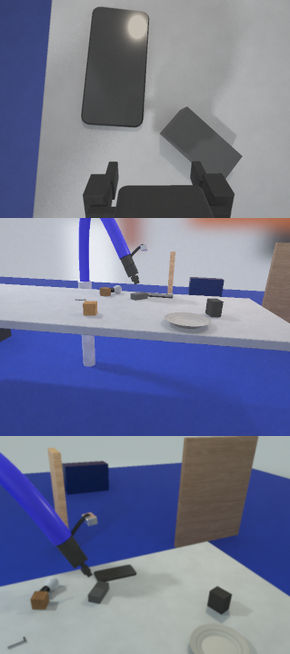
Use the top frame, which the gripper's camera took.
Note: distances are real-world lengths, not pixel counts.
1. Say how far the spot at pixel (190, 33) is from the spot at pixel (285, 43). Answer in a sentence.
A string stretched from the spot at pixel (190, 33) to the spot at pixel (285, 43) would measure 140 mm.
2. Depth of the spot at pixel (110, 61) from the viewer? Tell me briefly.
The spot at pixel (110, 61) sits 228 mm from the camera.
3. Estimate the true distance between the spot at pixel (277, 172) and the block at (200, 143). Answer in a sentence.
A straight line from the spot at pixel (277, 172) to the block at (200, 143) would be 120 mm long.
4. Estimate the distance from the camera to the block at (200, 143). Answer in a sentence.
The block at (200, 143) appears at a camera distance of 204 mm.
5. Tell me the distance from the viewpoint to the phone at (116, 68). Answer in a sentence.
The estimated depth of the phone at (116, 68) from the camera is 228 mm.
